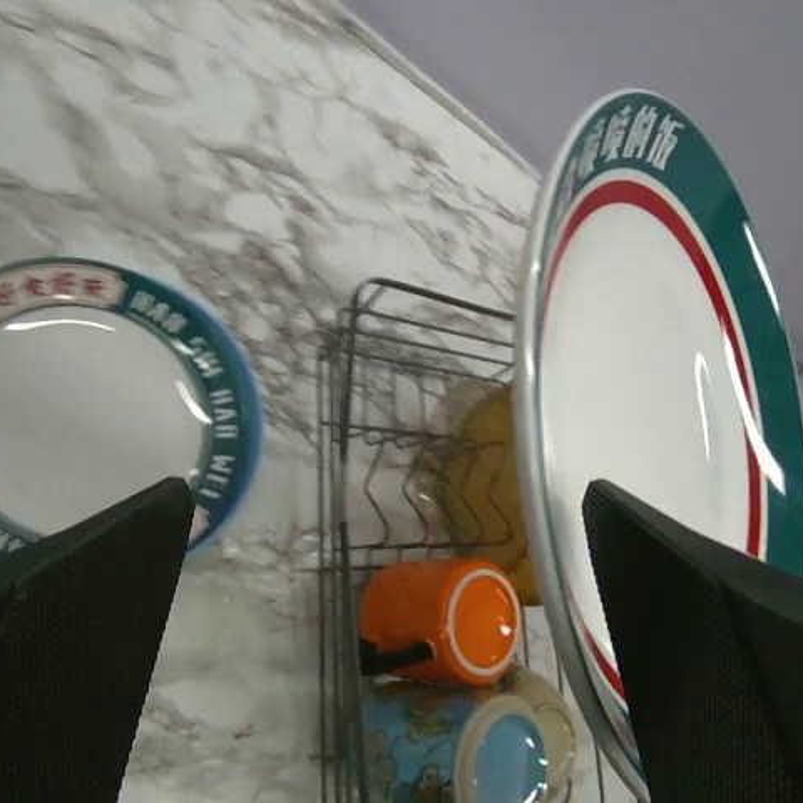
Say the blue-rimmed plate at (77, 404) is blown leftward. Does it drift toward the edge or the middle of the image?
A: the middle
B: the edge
B
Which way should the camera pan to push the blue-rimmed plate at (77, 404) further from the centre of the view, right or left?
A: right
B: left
A
